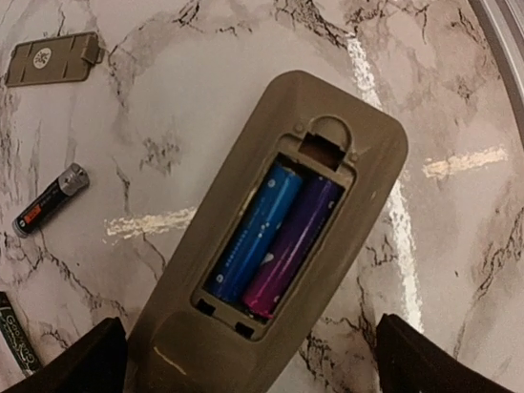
In the image, to move the metal-capped black battery at [51, 200] to the small flat grey cover plate at [51, 59], is the direction down or up?
Answer:
Up
quick one: in the image, would the taupe plastic remote control at [337, 135] go down or up to get to the glossy blue cylindrical battery at [256, 231]?
Answer:
Down
which way does the glossy blue cylindrical battery at [256, 231] move in the image to get to the dark green-printed battery at [10, 327], up or down?
Answer:
Down
which way does the glossy purple cylindrical battery at [294, 245] move in the image to get to the dark green-printed battery at [10, 327], up or down?
Answer:
Down
Which side is the small flat grey cover plate at [51, 59] on compared to the glossy blue cylindrical battery at [256, 231] in the image, right or left?
Answer:
Left
I'm trying to figure out the layout here. Is the dark green-printed battery at [10, 327] on the left or the right of the taupe plastic remote control at [337, 135] in the photo?
Answer:
Left
